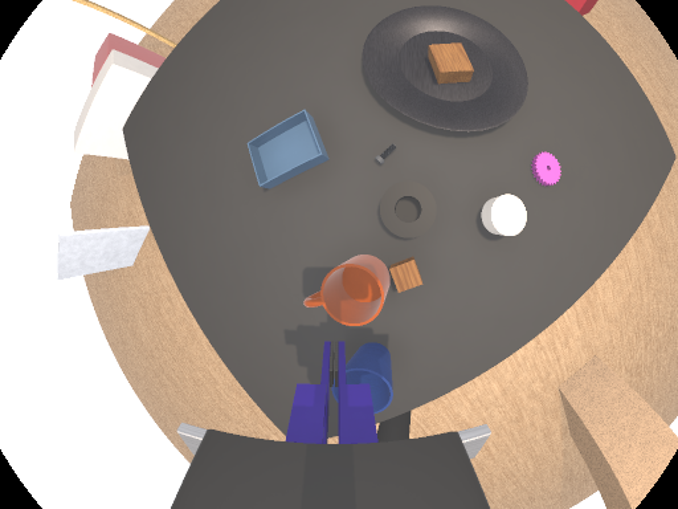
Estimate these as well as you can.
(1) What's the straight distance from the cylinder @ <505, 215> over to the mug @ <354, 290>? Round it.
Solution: 21 cm
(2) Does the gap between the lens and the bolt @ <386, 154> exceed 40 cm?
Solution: no
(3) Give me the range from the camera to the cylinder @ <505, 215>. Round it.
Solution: 22 cm
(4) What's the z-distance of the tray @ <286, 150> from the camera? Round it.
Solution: 33 cm
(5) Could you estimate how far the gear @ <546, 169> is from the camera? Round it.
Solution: 22 cm
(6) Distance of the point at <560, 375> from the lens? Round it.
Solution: 92 cm
